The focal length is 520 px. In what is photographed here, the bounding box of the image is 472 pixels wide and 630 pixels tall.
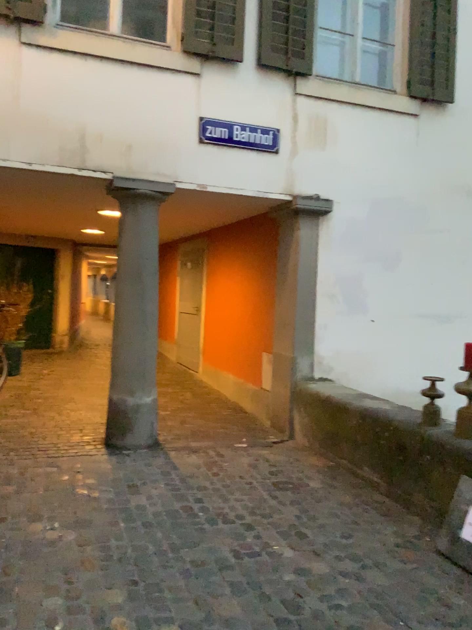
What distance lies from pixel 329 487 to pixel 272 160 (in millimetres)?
2818

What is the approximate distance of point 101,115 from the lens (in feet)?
13.7

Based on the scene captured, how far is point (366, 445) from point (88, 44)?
150 inches

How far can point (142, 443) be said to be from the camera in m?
4.38

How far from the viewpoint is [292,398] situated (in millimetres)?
4766

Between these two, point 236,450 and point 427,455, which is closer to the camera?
point 427,455

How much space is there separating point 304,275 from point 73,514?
114 inches

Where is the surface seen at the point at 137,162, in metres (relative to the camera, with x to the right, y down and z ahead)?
(-0.80, -1.19, 4.27)

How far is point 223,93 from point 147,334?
7.20ft

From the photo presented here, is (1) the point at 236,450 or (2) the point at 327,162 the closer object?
(1) the point at 236,450

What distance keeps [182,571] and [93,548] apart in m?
0.49

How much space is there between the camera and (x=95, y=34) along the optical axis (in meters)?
4.18

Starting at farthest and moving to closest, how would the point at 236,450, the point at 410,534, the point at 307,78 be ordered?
1. the point at 307,78
2. the point at 236,450
3. the point at 410,534

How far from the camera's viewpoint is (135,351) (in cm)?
436

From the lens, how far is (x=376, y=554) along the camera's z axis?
2.85 metres

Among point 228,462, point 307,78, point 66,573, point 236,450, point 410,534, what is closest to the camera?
point 66,573

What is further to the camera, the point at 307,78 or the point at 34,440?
the point at 307,78

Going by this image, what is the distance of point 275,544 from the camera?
288 centimetres

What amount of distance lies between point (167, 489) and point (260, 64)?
144 inches

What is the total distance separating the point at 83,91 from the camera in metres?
4.12

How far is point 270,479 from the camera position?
151 inches

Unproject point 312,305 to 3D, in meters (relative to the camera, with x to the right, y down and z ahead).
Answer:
(0.73, -0.03, 4.95)

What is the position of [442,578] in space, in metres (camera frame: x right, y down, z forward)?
(1.06, 1.38, 2.66)
